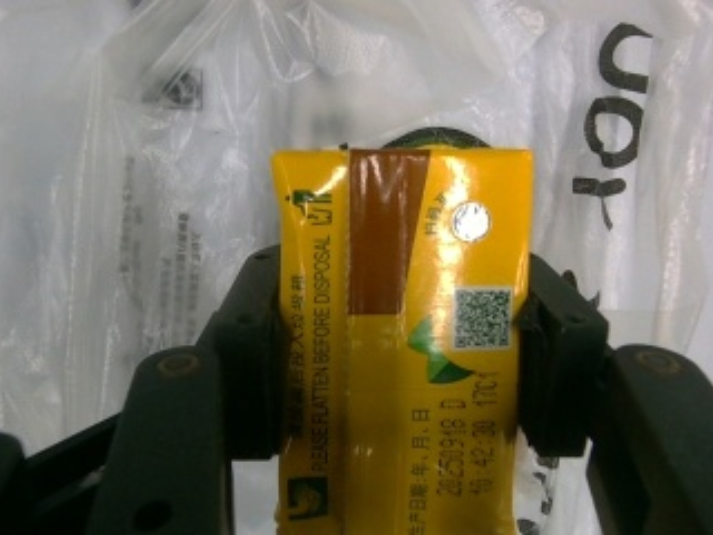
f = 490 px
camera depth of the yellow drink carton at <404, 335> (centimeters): 7.7
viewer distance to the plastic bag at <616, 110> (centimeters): 18.1
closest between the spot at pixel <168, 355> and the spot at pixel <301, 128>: spot at pixel <168, 355>
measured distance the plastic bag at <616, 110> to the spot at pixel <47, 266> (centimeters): 21.8
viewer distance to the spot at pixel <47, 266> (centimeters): 17.6
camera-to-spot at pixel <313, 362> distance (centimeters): 7.9
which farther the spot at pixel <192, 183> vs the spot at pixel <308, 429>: spot at pixel <192, 183>
